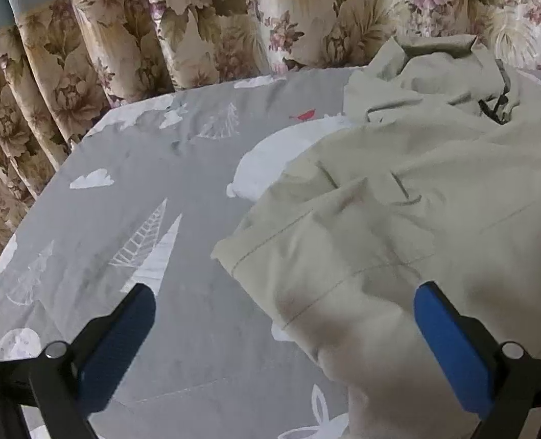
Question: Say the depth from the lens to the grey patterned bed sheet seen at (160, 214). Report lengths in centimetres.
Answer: 26.9 cm

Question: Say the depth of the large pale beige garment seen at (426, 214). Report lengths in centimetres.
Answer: 19.3 cm

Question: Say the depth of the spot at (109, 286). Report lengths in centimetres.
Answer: 22.2 cm

